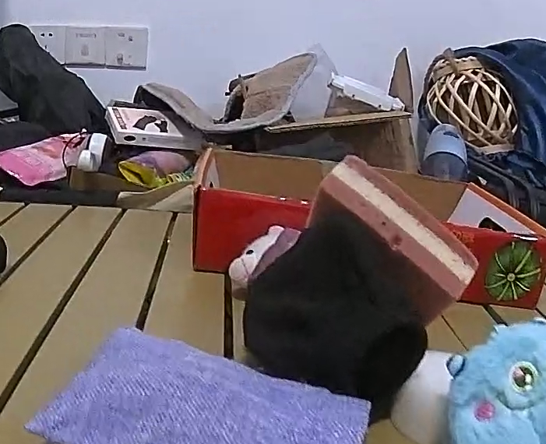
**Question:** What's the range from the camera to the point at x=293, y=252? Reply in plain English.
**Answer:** Around 33cm.

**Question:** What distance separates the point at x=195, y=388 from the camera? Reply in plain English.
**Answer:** I'd say 24cm.

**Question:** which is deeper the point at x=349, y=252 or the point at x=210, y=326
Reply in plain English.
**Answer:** The point at x=210, y=326 is the more distant one.

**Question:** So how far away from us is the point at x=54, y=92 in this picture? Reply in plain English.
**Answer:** 104cm from the camera.

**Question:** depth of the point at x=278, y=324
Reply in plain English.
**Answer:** I'd say 31cm.

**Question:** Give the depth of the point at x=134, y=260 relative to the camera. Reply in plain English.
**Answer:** Roughly 50cm.

